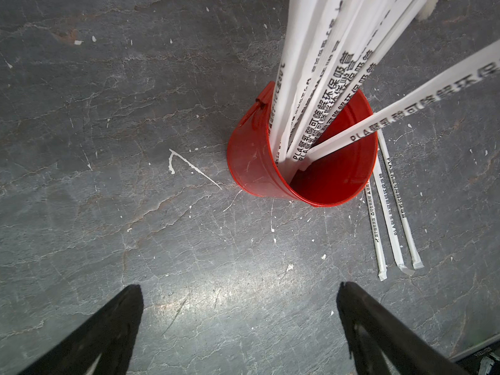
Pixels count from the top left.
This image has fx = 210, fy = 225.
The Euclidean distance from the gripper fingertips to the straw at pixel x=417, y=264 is 14.8 in.
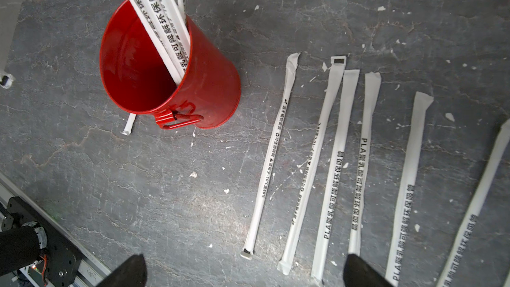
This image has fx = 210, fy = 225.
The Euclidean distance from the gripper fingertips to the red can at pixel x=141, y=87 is 7.6 in.
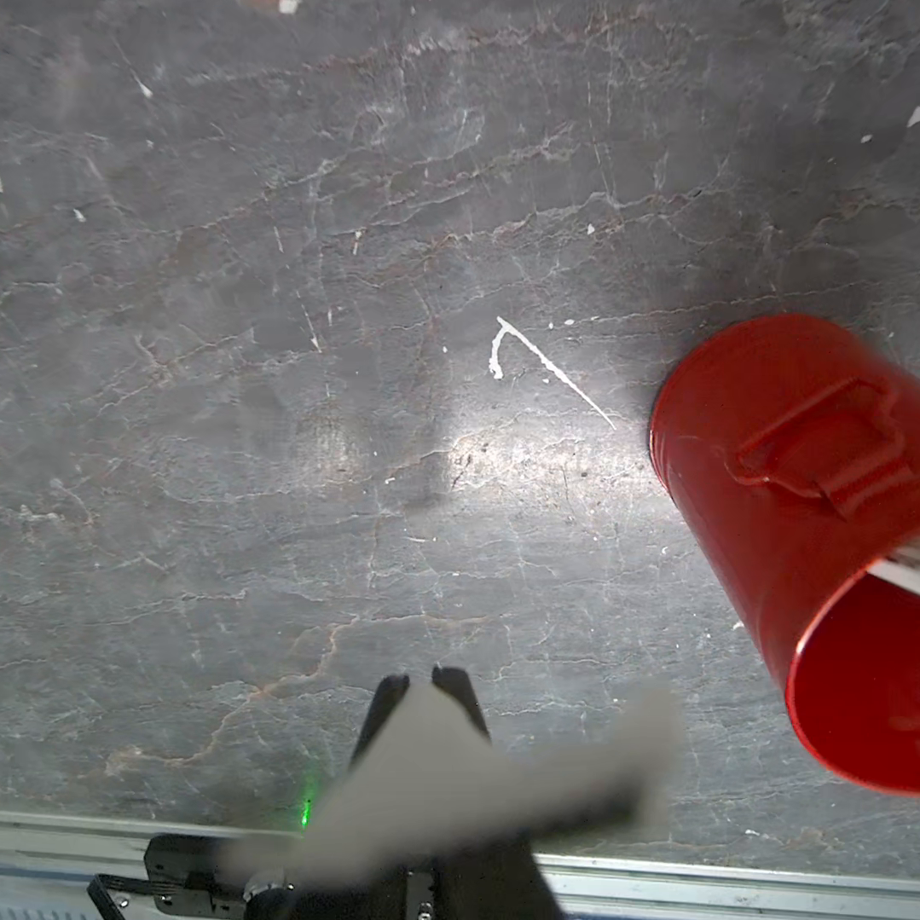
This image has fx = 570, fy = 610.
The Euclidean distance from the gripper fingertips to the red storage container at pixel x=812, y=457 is 5.0 in.
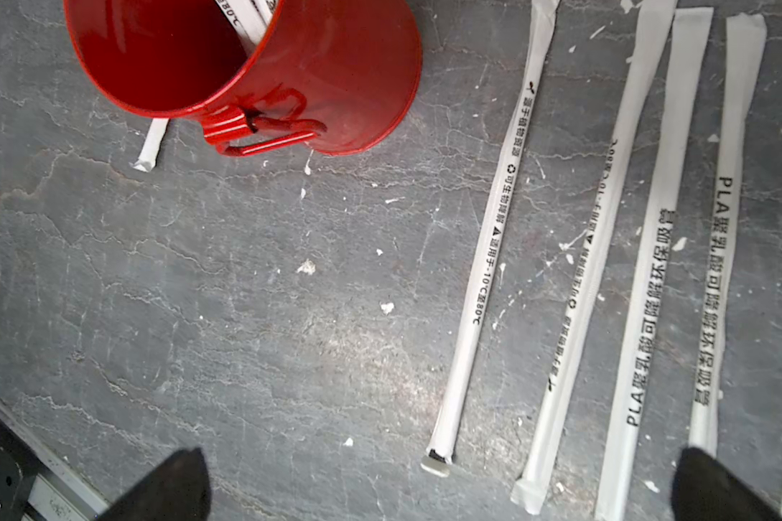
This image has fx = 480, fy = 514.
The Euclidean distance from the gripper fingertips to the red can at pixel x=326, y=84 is 5.2 in.
